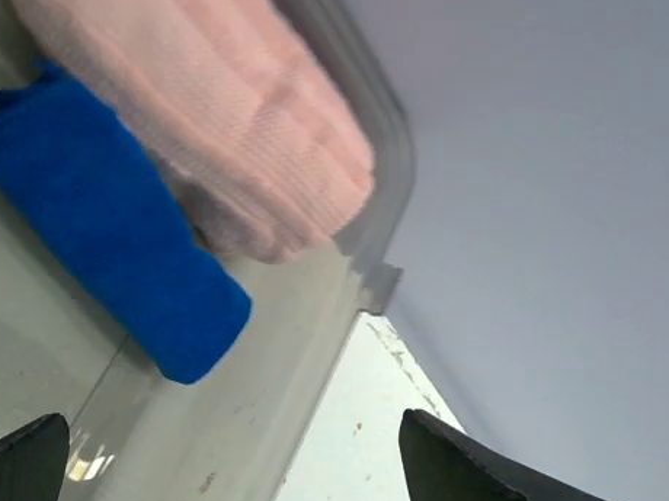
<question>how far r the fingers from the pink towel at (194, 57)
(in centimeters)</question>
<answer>I'd put it at 17.4 cm.</answer>
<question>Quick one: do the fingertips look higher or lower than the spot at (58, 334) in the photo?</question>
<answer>In the photo, the fingertips appear lower than the spot at (58, 334).</answer>
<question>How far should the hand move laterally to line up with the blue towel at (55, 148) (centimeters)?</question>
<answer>About 8.1 cm to the left, I think.</answer>
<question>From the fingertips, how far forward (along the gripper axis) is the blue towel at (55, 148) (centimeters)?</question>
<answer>Looks like 13.8 cm.</answer>
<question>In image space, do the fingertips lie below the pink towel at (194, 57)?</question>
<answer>Yes.</answer>
